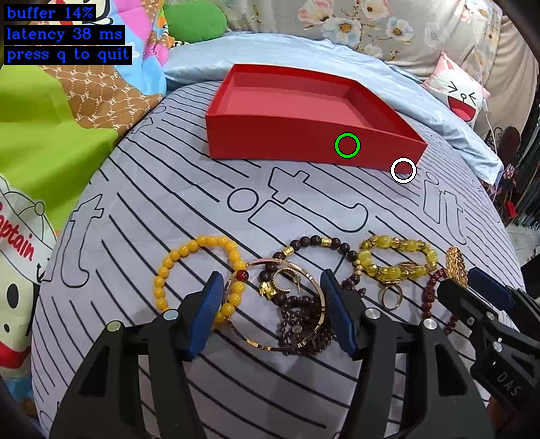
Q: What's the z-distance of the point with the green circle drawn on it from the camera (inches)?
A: 7.3 inches
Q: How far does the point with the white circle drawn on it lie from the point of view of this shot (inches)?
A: 8.3 inches
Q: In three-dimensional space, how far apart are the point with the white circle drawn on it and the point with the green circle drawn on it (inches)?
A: 3.5 inches
